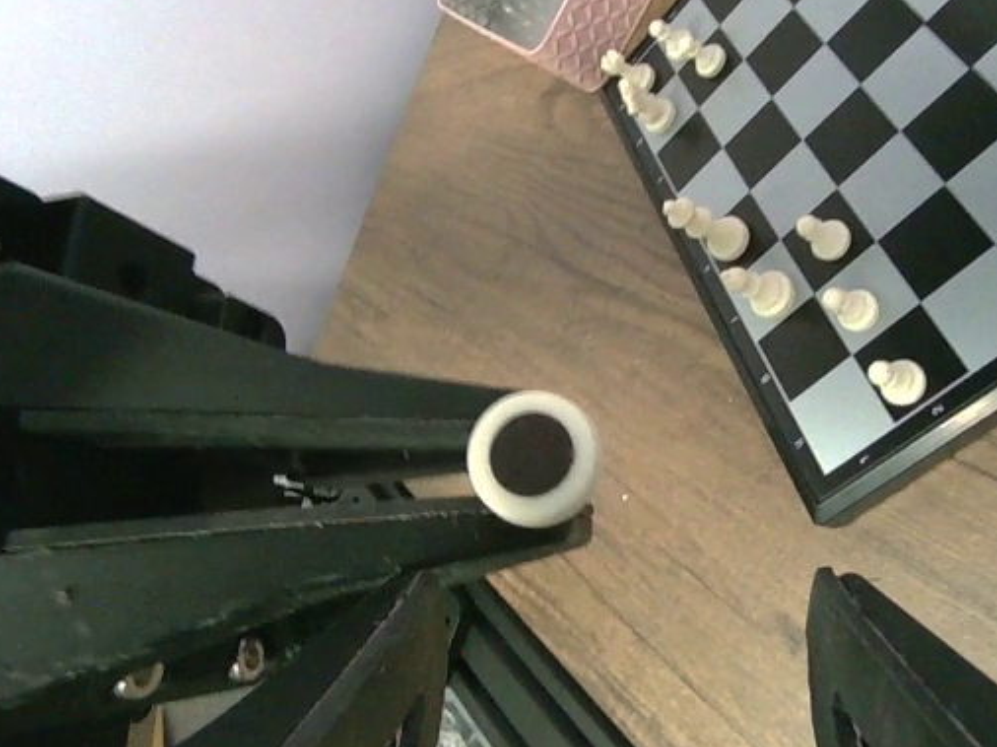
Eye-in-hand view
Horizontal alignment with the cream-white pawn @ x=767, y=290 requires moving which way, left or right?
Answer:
Right
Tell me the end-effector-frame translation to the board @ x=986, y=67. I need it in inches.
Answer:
Right: 5.2 in, up: 1.7 in, forward: 8.8 in
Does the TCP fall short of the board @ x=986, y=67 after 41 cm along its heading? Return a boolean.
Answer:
False
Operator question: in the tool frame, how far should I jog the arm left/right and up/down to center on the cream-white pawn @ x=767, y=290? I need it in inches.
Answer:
Right: 2.3 in, down: 1.7 in
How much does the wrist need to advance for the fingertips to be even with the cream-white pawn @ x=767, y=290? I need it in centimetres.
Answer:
About 22.0 cm
